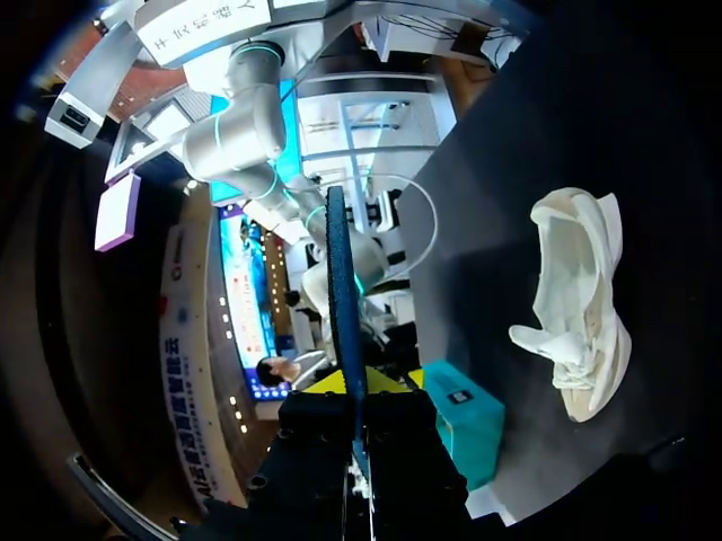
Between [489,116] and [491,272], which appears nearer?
[489,116]

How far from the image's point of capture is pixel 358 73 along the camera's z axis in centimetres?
133.0

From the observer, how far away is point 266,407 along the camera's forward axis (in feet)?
20.45

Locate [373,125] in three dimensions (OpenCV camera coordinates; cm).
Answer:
(20.0, -206.0, 280.4)

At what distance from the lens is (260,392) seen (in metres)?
6.30

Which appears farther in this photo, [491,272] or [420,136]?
[420,136]

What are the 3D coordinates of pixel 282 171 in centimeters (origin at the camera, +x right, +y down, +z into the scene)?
(-49.3, -67.0, 137.8)

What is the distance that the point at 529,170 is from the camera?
0.28 m

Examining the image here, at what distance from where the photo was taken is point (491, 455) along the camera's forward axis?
1.302 feet

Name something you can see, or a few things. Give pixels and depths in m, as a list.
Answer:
- insole (344, 293): 0.091 m

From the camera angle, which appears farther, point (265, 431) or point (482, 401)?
point (265, 431)

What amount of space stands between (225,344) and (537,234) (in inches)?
274.70

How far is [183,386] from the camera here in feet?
13.45

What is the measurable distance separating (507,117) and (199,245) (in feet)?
20.00

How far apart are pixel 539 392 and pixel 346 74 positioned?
2.05 m

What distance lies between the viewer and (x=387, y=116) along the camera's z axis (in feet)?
9.27

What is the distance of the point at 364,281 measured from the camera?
1.559 feet

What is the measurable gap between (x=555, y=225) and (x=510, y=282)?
0.734 ft
